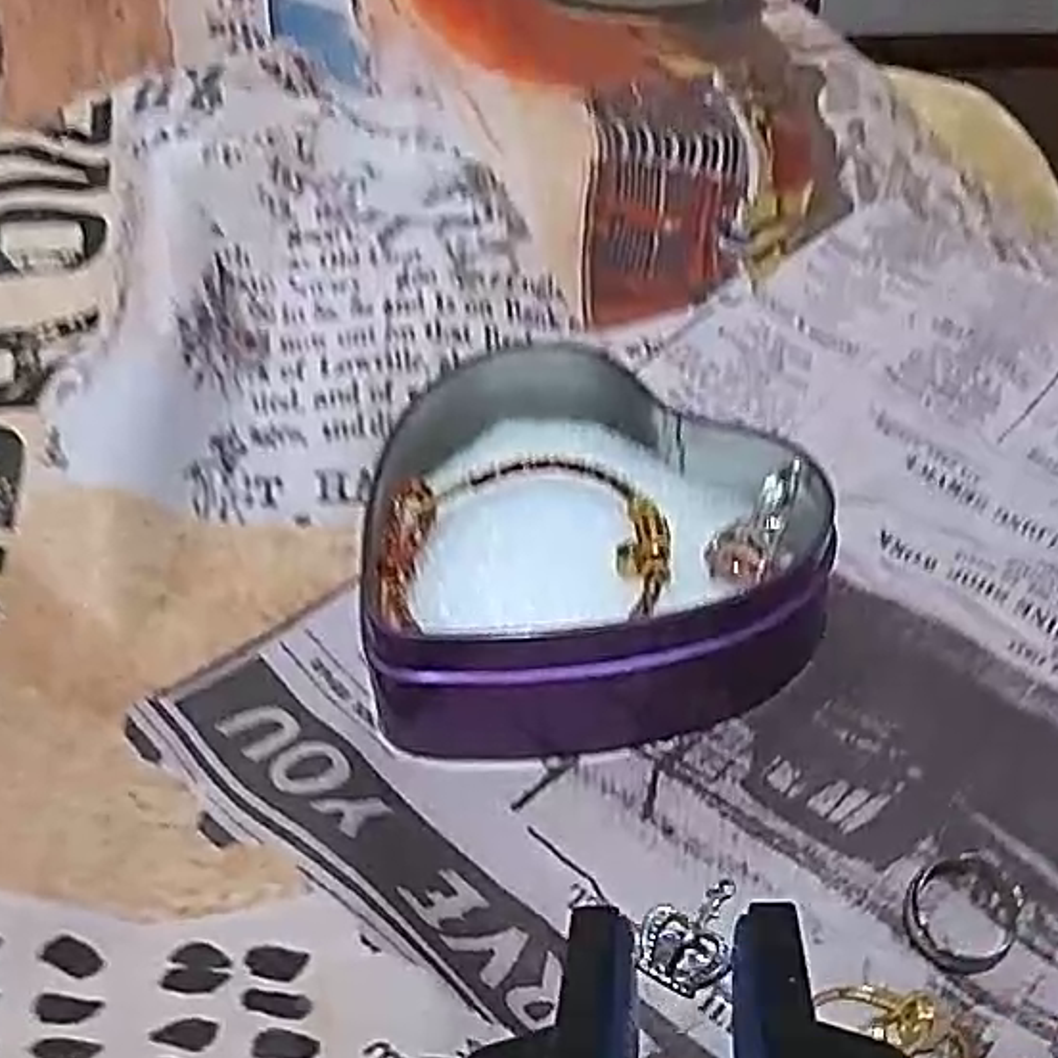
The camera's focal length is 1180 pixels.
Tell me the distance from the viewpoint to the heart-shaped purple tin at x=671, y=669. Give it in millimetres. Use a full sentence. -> The camera sees the heart-shaped purple tin at x=671, y=669 at a depth of 228 millimetres.
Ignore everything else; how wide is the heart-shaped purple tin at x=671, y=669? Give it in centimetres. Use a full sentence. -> The span of the heart-shaped purple tin at x=671, y=669 from edge to edge is 9.8 centimetres.
